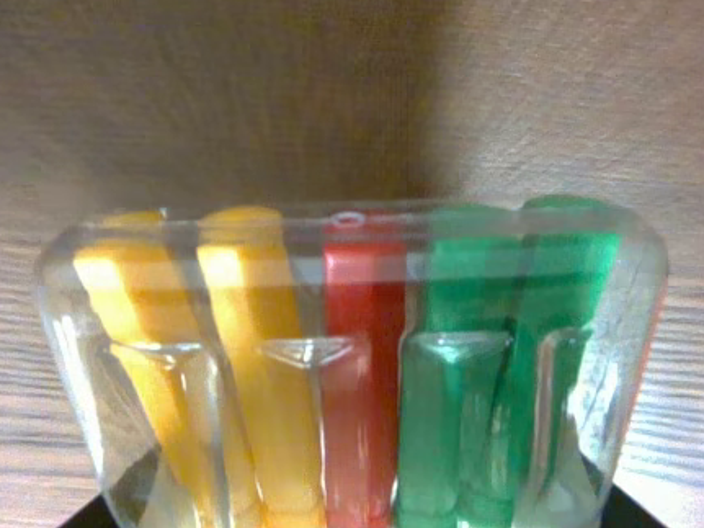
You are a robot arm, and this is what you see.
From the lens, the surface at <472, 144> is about 111 millimeters away.
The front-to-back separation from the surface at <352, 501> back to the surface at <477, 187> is 51 millimeters.
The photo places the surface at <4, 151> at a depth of 112 millimeters.
